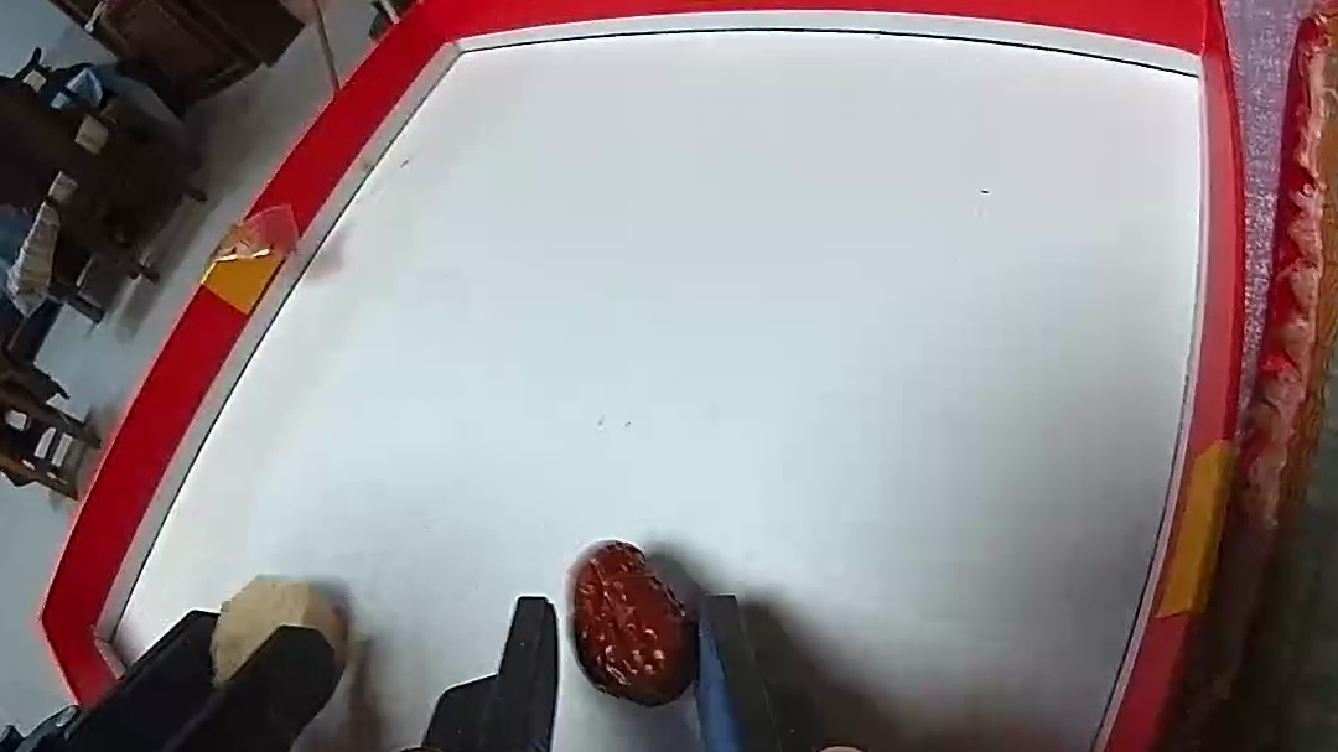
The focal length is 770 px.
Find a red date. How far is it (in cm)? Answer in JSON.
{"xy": [629, 626], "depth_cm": 11.3}
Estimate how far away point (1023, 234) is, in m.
0.134
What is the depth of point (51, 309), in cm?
327.2
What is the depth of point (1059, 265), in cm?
12.8
